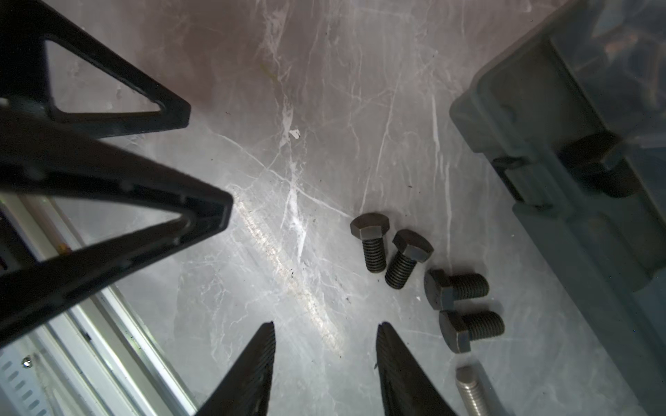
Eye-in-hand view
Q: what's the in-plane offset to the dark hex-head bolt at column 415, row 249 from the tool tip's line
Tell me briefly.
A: 5.4 centimeters right and 0.3 centimeters up, roughly.
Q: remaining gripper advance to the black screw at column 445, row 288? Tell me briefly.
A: 3.8 centimeters forward.
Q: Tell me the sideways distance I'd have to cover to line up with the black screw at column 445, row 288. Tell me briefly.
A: 7.2 centimeters right, roughly.
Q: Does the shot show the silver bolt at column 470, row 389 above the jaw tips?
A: No.
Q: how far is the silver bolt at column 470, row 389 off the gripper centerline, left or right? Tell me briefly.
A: Probably 9.4 centimeters right.
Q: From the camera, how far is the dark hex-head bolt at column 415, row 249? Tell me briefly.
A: Estimated at 13.6 centimeters.
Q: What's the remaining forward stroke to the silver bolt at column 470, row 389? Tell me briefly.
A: About 2.0 centimeters, forward only.
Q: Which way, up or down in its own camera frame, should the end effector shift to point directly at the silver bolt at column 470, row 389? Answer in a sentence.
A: That's a move down.
